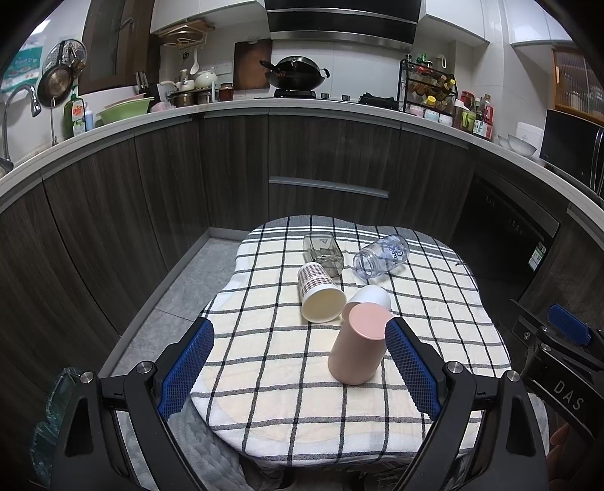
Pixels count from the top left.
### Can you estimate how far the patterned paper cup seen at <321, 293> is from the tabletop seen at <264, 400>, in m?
0.179 metres

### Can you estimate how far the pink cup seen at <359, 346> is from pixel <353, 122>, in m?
0.957 metres

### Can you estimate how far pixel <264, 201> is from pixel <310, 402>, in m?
1.077 metres

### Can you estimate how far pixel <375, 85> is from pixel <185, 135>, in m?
1.210 metres

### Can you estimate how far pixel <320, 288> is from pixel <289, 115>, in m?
0.890 metres

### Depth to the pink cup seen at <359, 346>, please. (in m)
0.244 metres

